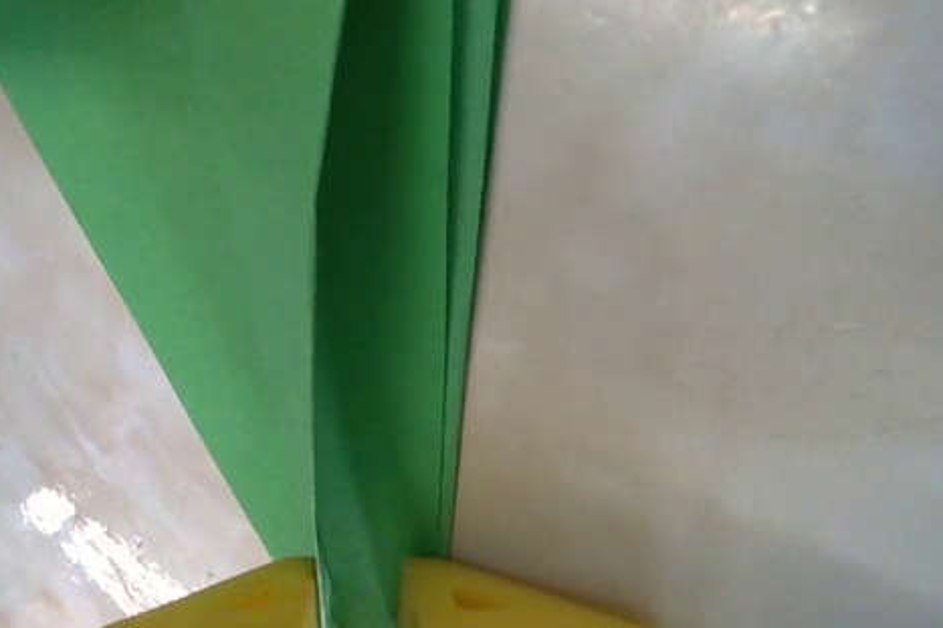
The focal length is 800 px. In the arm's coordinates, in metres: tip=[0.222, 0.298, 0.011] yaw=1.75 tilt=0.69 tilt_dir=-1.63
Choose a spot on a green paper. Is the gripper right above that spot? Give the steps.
Green paper: pixel (156, 41)
Where the gripper would land: (371, 597)
Gap right in the image: about -0.030 m
Gap up in the image: about 0.062 m
Image right, in the arm's axes = (cos(yaw), sin(yaw)) = (cos(1.75), sin(1.75)) = (-0.178, 0.984)
Image up, in the arm's axes = (-sin(yaw), cos(yaw)) = (-0.984, -0.178)
Move = gap right * image right + gap up * image up = -0.030 * (-0.178, 0.984) + 0.062 * (-0.984, -0.178) = (-0.056, -0.041) m
Target = tip + move = (0.222, 0.298) + (-0.056, -0.041) = (0.166, 0.257) m
Distance to move = sqrt((-0.056)^2 + (-0.041)^2) = 0.069 m
Lined up (within 0.02 m)? 0.069 >= 0.02, so no
